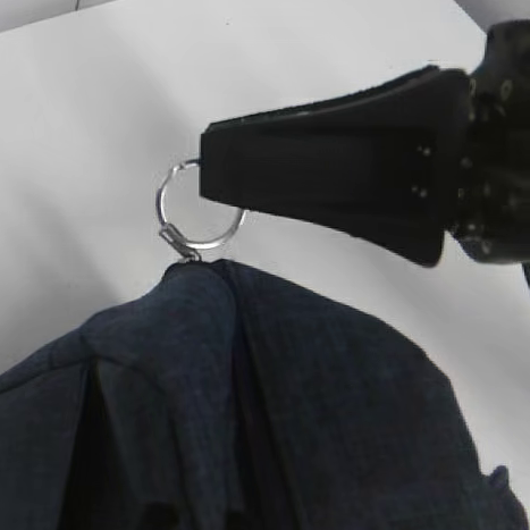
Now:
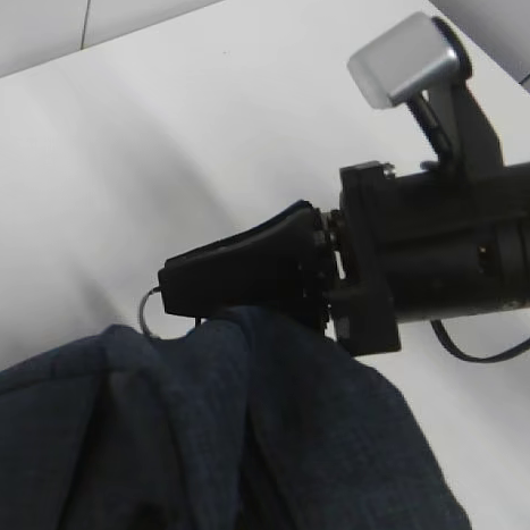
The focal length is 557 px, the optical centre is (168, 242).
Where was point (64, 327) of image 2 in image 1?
[43, 315]
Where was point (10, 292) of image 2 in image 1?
out of view
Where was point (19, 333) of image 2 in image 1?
out of view
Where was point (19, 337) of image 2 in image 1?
out of view
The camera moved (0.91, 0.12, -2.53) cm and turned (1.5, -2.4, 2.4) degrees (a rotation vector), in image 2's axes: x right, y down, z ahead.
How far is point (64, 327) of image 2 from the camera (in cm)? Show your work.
Match in image 1: (43, 315)
Lens distortion: small
Without the rotation = (43, 315) rotated by (-1.5, 2.4, -2.4) degrees = (70, 334)
Disparity in y = 334 - 327 = 7 px, too small to triangulate
Depth ≈ 39.7 cm
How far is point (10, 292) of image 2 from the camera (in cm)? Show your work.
Match in image 1: out of view, so can't triangulate
Depth ≈ 39.5 cm
